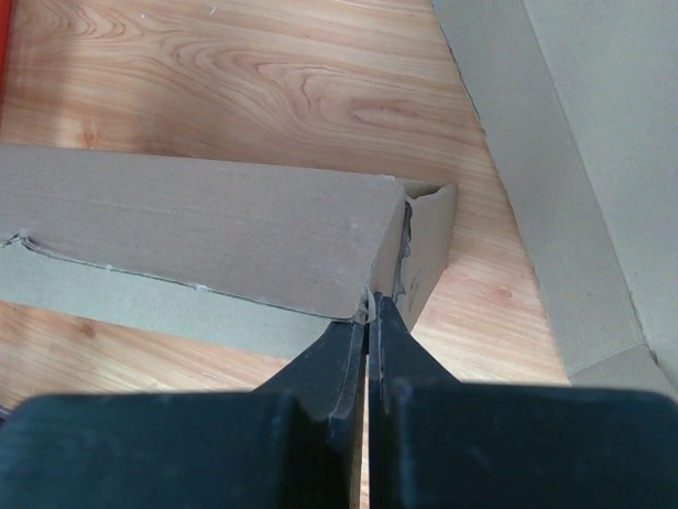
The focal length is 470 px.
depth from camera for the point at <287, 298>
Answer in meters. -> About 0.129m.
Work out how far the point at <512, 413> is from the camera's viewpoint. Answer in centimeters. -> Roughly 3.2cm.
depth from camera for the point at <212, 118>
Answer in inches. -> Close to 14.9in.
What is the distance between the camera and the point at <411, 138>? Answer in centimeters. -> Its depth is about 32.9cm.
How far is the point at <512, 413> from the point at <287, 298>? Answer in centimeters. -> They're about 10.0cm apart.
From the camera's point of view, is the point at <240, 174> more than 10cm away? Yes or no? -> Yes
